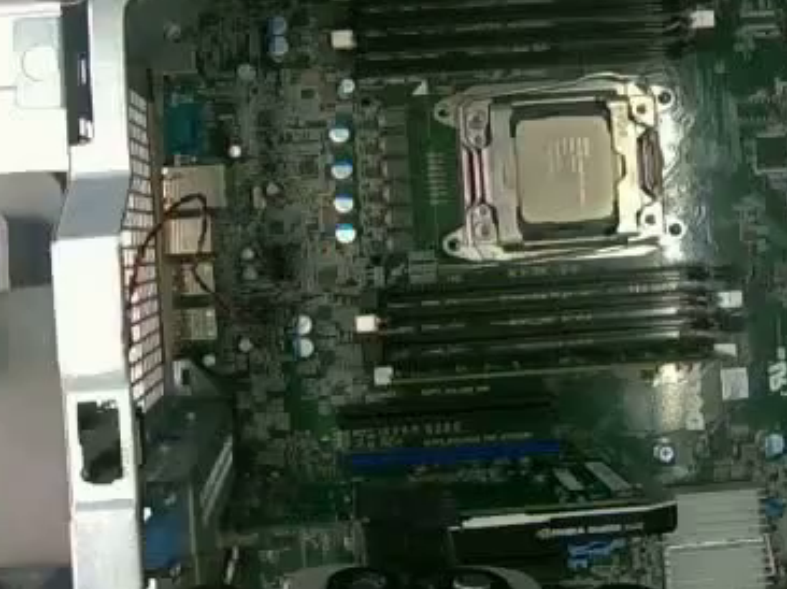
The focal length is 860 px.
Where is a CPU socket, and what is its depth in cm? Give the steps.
Position in the image: (560, 155)
Edge pixels: (463, 175), (660, 162)
Span in pixels = √((660 - 463)² + (175 - 162)²) = 197 px
Physical span ≈ 8.3 cm
Depth = focal length · physical span / span in pixels = 860 · 8.3 / 197 = 36.2 cm
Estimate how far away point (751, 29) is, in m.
0.36
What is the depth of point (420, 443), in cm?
35.5
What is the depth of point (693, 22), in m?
0.35
